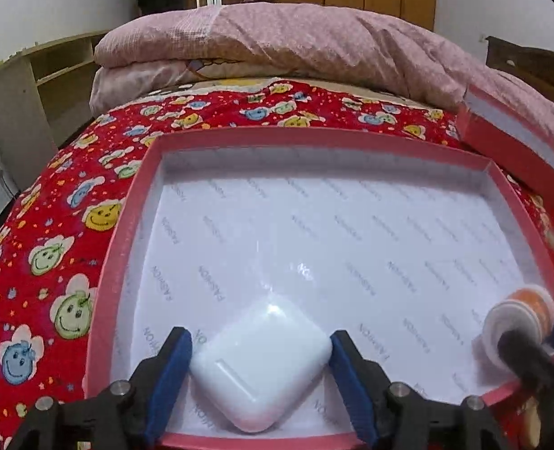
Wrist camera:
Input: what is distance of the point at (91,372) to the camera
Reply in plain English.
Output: From the viewpoint of this photo, the point at (91,372) is 8 centimetres away.
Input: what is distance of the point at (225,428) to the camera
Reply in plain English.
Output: From the viewpoint of this photo, the point at (225,428) is 9 centimetres away.
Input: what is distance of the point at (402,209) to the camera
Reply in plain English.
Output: From the viewpoint of this photo, the point at (402,209) is 18 centimetres away.
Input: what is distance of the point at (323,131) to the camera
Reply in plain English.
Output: From the viewpoint of this photo, the point at (323,131) is 18 centimetres away.
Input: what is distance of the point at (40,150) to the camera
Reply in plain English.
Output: From the viewpoint of this photo, the point at (40,150) is 84 centimetres away.
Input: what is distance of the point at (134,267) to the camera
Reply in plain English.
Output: From the viewpoint of this photo, the point at (134,267) is 13 centimetres away.
